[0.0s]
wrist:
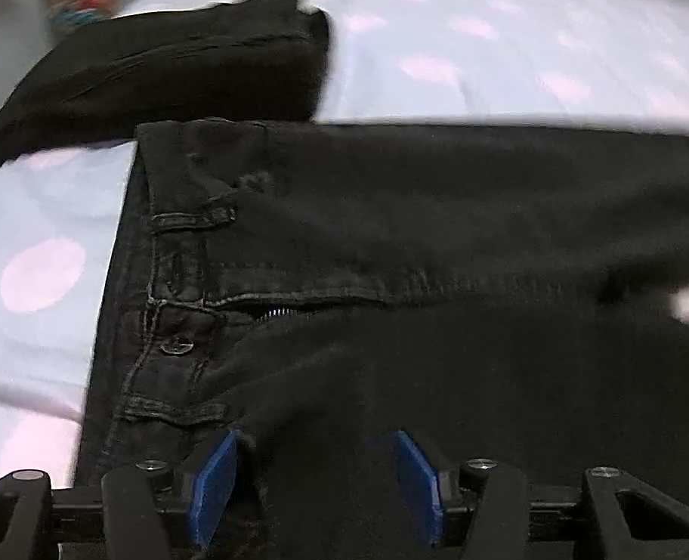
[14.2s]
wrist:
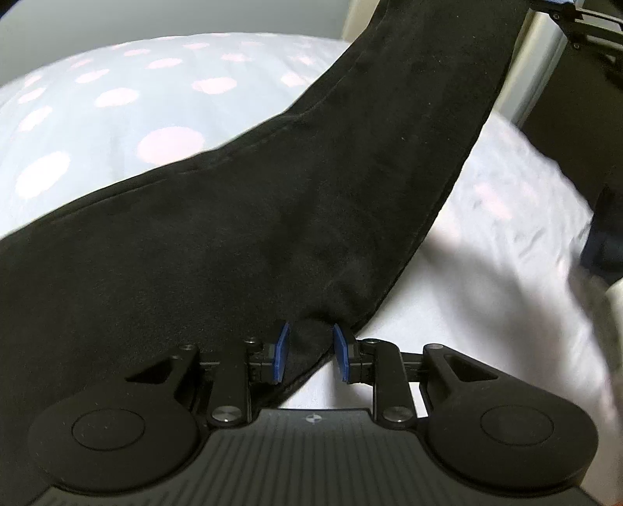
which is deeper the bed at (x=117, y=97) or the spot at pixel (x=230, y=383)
bed at (x=117, y=97)
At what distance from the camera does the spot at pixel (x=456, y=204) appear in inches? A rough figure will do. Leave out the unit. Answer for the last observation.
12
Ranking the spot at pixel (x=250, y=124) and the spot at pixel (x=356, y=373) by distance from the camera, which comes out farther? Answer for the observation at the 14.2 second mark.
spot at pixel (x=250, y=124)
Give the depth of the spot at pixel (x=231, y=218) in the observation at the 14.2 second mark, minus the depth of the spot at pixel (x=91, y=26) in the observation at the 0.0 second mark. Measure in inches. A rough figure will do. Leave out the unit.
-15
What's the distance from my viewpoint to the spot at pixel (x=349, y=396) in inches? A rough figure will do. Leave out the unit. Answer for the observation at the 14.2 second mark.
6
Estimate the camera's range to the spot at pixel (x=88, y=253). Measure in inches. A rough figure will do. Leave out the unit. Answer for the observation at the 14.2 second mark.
6
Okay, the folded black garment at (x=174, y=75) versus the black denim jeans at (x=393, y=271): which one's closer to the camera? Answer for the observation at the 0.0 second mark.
black denim jeans
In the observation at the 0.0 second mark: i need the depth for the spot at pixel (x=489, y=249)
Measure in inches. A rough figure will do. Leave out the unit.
13
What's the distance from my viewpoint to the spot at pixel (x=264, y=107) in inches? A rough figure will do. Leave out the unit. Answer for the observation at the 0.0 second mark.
18
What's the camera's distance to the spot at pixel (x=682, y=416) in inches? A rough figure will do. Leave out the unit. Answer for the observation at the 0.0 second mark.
9
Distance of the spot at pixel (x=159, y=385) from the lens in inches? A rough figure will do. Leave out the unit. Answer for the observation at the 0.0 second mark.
9
